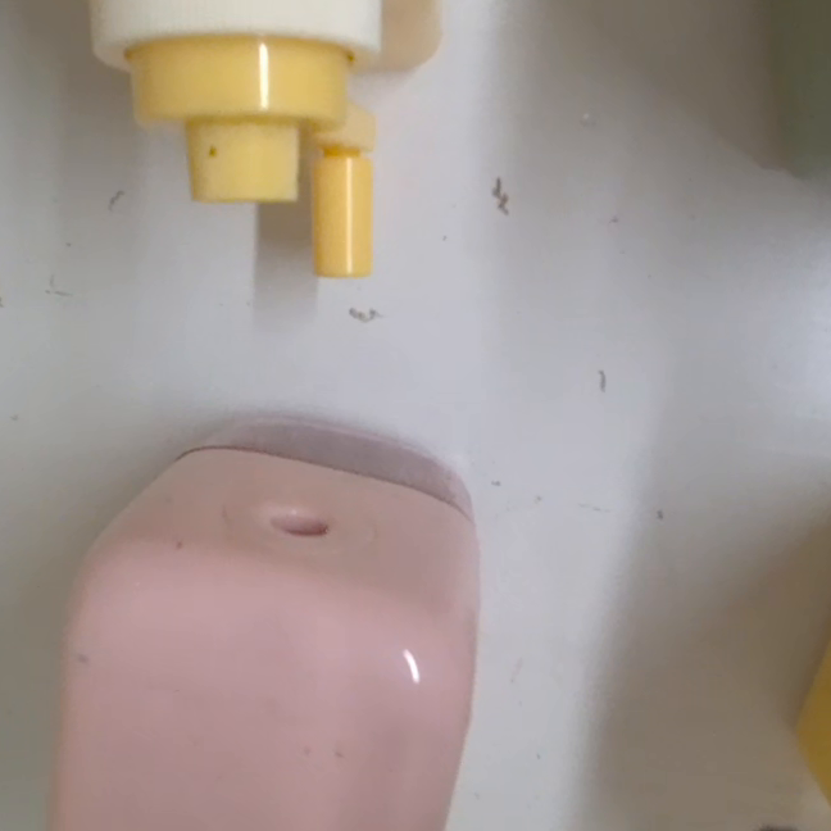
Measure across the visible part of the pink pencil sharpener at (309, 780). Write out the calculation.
Real size ~ 5.0 cm
Edge pixels: (59, 732), (450, 807)
Size in the image = sqrt((450 - 59)**2 + (807 - 732)**2) = 398 px
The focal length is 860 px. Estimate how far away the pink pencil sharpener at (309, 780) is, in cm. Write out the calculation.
Distance from the camera = focal length * real size / size in the image = 860 * 5.0 / 398 = 10.8 cm
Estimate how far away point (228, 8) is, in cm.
9.3
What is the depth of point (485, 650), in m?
0.176
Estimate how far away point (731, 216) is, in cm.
15.7
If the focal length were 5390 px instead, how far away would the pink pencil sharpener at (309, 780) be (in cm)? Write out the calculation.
Distance from the camera = focal length * real size / size in the image = 5390 * 5.0 / 398 = 67.7 cm
